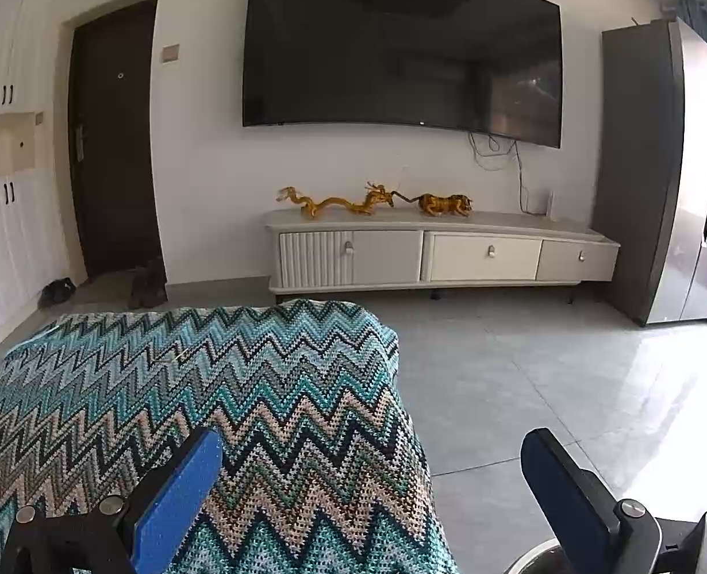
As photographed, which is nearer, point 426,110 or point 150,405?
point 150,405

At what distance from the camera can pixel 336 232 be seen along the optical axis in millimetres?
1399

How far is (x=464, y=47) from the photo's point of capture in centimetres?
136.9

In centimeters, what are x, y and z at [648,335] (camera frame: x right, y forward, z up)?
(152.0, 135.1, -20.1)

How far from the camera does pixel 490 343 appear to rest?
1.30 m

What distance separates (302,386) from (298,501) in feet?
0.47

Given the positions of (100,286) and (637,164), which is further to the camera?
(100,286)

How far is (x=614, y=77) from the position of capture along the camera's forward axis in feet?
4.59

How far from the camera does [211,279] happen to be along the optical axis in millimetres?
1716

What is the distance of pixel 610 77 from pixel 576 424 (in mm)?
2001

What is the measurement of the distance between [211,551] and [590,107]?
2.40m

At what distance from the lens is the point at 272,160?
1520 millimetres

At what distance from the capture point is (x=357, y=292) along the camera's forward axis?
1689 mm

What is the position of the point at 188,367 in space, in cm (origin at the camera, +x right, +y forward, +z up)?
(-19.8, 38.4, -9.1)

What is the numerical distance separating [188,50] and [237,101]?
0.42m

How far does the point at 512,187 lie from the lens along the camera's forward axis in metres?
1.71

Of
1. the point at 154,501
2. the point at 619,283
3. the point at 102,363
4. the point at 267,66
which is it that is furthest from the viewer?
the point at 619,283

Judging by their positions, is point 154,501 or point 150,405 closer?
point 154,501

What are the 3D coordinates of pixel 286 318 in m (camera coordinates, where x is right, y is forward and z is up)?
(-0.094, 0.494, -0.043)

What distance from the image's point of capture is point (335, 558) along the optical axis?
18.1 centimetres

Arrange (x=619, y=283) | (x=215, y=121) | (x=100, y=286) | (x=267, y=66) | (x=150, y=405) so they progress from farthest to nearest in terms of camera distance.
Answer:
(x=100, y=286) → (x=619, y=283) → (x=215, y=121) → (x=267, y=66) → (x=150, y=405)

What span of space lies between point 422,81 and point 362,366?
1.51 meters

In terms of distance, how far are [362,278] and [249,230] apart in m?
0.60
